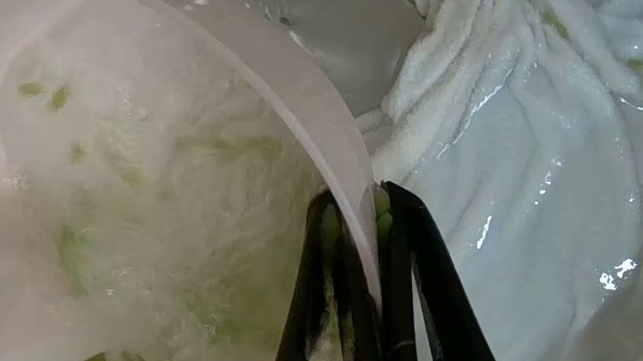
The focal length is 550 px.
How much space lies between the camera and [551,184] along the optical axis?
0.320 m

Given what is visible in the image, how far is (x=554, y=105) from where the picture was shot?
31.2 centimetres

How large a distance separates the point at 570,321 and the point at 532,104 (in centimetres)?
13.3

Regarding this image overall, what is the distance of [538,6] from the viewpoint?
1.010 ft

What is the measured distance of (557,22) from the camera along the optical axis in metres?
0.306

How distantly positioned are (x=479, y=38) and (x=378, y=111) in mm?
79

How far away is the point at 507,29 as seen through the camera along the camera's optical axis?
12.11 inches

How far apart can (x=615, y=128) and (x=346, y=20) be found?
0.584ft

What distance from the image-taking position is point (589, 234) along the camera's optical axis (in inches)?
12.47

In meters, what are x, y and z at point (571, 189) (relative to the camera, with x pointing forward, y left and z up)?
(0.317, -0.143, -0.006)

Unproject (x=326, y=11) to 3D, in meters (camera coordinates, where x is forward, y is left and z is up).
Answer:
(0.379, -0.003, 0.113)

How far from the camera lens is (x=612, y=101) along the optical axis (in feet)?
0.997

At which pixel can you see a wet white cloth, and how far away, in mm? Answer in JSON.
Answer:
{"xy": [579, 171], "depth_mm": 314}

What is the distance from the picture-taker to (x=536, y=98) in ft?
1.029

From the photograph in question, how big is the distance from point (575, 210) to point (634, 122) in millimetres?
56
